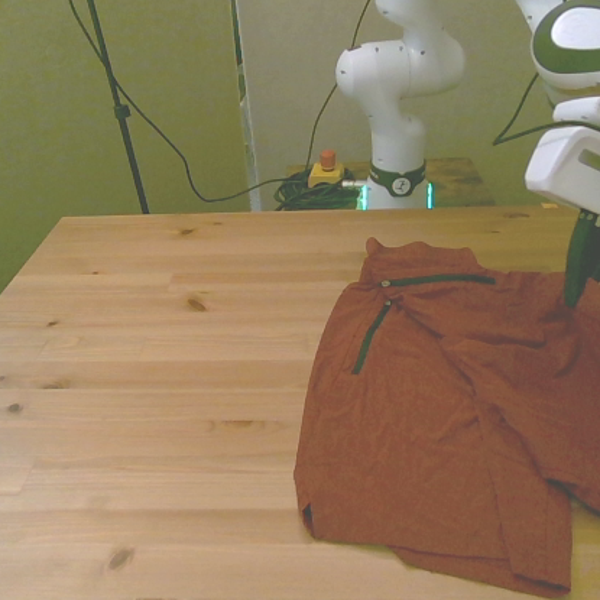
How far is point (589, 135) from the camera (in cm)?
55.3
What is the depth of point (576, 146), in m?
0.555
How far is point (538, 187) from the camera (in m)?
0.572
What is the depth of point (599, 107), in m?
0.542
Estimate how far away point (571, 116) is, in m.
0.566
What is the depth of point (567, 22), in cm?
59.3
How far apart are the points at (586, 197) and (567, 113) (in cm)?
8.7
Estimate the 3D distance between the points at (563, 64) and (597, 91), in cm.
7.2
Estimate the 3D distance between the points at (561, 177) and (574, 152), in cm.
2.7
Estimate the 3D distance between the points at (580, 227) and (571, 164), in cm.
7.8
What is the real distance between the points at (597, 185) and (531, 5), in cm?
30.1
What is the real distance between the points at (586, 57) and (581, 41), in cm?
1.7
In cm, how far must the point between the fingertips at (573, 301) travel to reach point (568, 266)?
3.8
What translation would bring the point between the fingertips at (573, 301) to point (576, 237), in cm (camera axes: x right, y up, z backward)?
0.1, 6.8, 0.4
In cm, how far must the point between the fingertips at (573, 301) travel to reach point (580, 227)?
7.9
